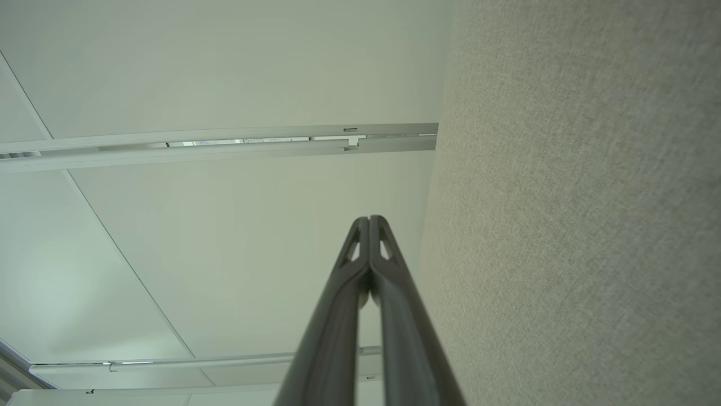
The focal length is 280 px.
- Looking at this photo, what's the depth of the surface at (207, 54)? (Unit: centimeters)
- Close to 59.8 centimeters.
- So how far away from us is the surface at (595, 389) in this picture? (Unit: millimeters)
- 144 millimeters from the camera.
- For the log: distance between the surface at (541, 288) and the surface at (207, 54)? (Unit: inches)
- That's roughly 28.4 inches.
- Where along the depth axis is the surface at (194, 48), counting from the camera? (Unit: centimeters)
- Approximately 58.9 centimeters.
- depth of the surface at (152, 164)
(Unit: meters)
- Somewhere near 0.714 meters.
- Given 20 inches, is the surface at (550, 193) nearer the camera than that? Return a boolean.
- True
